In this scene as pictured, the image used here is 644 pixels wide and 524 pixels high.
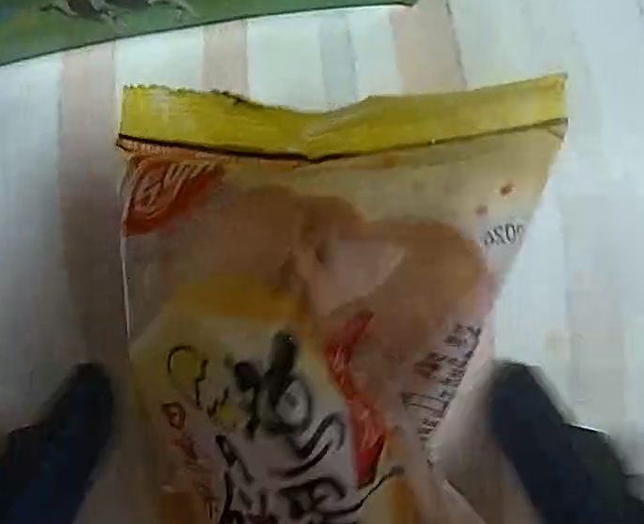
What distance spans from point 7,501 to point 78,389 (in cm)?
2.9

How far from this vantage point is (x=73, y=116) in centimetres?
11.8

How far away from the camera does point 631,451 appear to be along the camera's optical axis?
0.10 metres

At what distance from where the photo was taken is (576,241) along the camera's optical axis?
0.10 m

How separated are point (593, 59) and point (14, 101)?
130 millimetres

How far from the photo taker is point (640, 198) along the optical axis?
0.10 metres

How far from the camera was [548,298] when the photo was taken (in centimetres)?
10.3

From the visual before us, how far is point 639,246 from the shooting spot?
102 mm

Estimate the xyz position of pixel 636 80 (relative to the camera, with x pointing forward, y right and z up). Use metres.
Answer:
(0.101, 0.065, 0.037)

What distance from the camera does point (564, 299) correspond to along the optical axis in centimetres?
10.3

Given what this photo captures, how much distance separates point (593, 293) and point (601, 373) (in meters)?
0.02

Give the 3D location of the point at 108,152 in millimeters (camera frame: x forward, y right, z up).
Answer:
(117, -47, 24)

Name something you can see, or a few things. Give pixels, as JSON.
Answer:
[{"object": "yellow chip bag", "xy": [337, 378]}]

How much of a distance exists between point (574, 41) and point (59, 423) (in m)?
0.12

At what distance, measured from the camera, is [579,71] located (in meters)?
0.10
